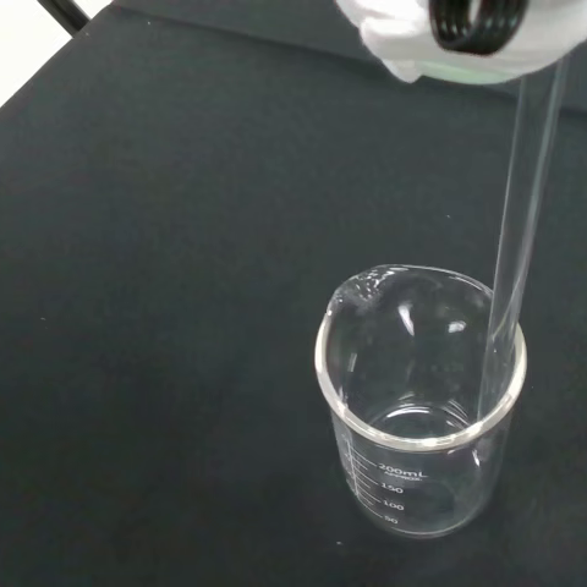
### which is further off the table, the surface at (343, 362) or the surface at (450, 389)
surface at (343, 362)

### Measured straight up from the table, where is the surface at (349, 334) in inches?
3.2

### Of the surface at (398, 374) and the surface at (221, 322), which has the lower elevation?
surface at (221, 322)

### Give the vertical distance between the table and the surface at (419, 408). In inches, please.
0.6

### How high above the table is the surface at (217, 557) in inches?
0.0

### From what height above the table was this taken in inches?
12.0

